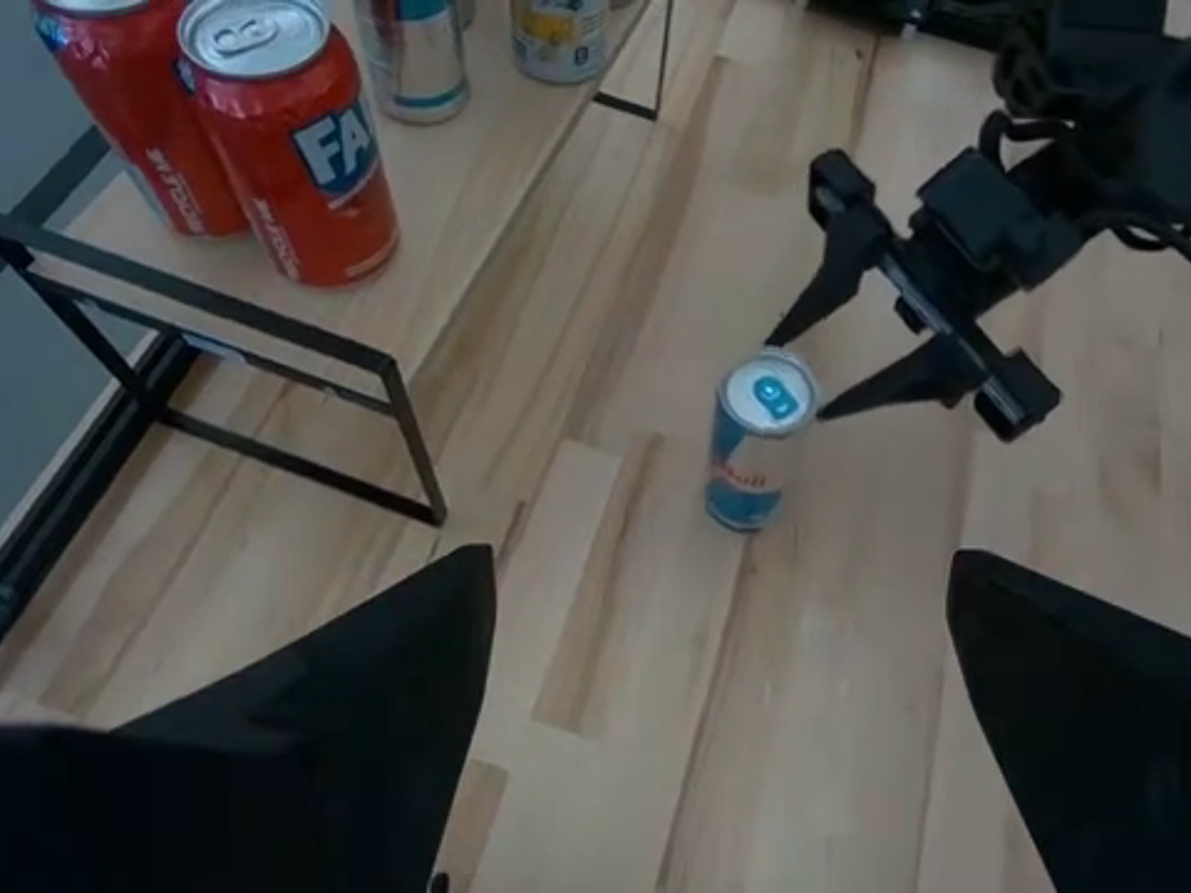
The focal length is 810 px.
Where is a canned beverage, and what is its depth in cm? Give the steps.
Location: (767, 398)
Edge pixels: (716, 423), (795, 454)
Size in the image = √((795 - 716)² + (454 - 423)²) = 85 px
True size ≈ 4.5 cm
Depth = focal length × true size / size in the image = 810 × 4.5 / 85 = 42.9 cm
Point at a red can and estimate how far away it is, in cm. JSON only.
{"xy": [110, 40], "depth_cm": 30.1}
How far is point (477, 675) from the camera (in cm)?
9.6
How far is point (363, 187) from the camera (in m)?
0.35
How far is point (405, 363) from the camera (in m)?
0.38
